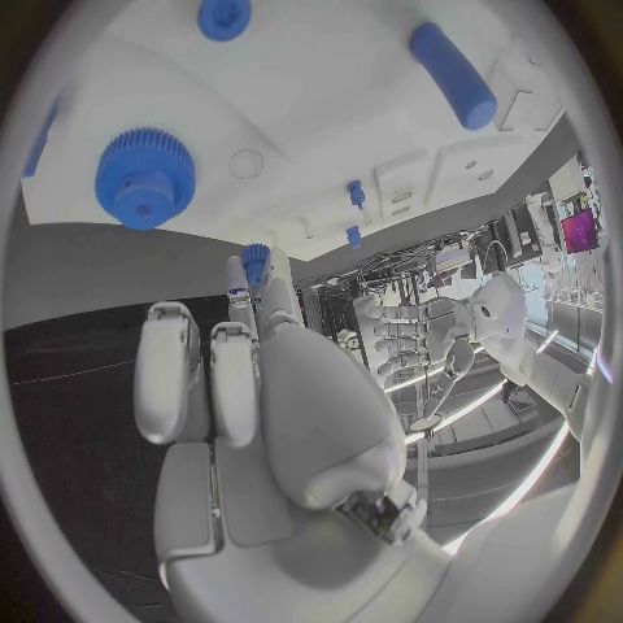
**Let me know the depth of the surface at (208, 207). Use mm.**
80 mm

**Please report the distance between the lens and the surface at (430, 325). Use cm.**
23.7 cm

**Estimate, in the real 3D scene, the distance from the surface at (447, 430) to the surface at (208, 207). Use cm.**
413.0 cm

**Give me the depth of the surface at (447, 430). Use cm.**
243.3 cm

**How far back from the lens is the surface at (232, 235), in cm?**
12.0 cm

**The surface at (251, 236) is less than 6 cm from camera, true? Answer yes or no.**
no

